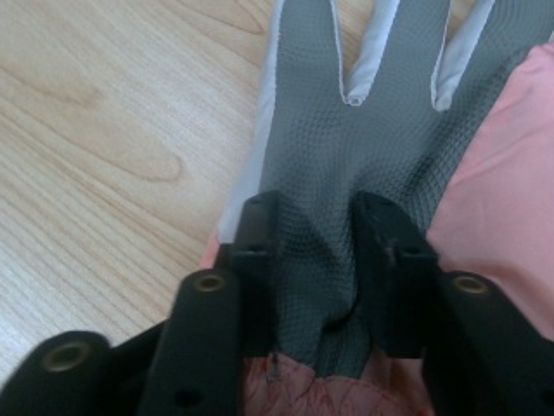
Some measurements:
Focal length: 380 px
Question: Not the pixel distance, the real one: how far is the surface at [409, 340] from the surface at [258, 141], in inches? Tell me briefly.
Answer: About 2.5 inches.

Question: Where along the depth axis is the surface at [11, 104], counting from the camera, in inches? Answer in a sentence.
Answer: The camera is 5.1 inches from the surface at [11, 104].

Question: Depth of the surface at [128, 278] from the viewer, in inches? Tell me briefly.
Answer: 4.6 inches.

